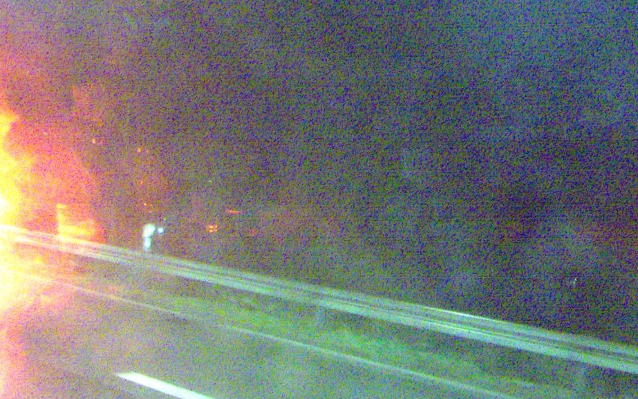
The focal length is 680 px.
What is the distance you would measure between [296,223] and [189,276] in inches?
156

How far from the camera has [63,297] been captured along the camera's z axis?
11476 mm

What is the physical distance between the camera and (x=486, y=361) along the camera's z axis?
10086 mm

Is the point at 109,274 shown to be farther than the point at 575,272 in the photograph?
No

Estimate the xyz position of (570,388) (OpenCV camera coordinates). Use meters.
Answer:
(3.44, 2.48, 8.92)

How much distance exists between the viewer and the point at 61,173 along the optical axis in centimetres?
2374

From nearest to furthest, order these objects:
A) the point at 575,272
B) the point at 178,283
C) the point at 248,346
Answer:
the point at 248,346 → the point at 178,283 → the point at 575,272

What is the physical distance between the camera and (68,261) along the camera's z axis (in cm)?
1564

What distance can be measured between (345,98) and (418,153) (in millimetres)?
2240

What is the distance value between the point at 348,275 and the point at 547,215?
1643 centimetres

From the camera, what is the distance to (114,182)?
19299 millimetres

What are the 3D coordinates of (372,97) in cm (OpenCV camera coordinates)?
(139, -248, 1734)

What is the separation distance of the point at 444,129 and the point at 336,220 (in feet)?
11.6

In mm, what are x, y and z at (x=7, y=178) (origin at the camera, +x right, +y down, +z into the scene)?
(-9319, -586, 21691)

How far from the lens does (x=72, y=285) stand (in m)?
12.9

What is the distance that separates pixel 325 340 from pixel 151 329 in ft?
7.69

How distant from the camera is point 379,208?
16.2 meters

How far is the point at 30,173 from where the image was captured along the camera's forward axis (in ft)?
73.5

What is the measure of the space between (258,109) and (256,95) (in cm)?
64

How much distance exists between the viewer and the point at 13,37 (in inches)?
1759

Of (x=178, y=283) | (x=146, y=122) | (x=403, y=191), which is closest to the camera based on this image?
(x=178, y=283)

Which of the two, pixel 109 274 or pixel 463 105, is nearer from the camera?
pixel 109 274

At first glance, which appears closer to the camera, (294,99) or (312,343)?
(312,343)
